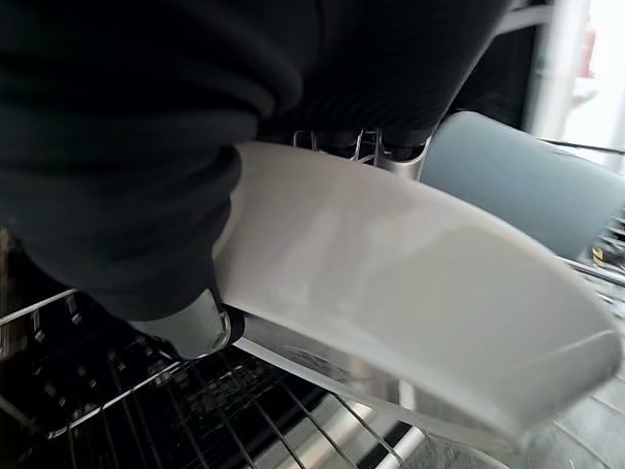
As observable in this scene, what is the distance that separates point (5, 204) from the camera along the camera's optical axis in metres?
0.049

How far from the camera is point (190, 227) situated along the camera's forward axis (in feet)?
0.209

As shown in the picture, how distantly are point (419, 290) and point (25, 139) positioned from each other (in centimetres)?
8.3

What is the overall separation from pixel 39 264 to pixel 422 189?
0.086 meters

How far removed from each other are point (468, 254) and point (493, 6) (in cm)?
5.1

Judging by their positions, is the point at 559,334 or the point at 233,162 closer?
the point at 233,162

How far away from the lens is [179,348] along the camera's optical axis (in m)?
0.097

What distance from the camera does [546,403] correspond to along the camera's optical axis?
0.094m

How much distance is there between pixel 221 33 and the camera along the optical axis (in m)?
0.044

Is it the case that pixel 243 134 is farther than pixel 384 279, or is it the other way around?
pixel 384 279

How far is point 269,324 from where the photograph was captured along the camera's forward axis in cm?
11.2

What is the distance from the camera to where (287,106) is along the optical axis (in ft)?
0.225

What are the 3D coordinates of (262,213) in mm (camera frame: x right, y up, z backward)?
(-13, 5, -86)

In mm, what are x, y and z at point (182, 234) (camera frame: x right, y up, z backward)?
(-26, 0, -63)

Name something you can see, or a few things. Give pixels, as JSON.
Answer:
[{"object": "white bowl", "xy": [416, 289]}, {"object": "grey cup", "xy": [529, 191]}]

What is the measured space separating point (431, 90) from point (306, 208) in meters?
0.040

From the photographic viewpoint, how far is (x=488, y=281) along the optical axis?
85mm
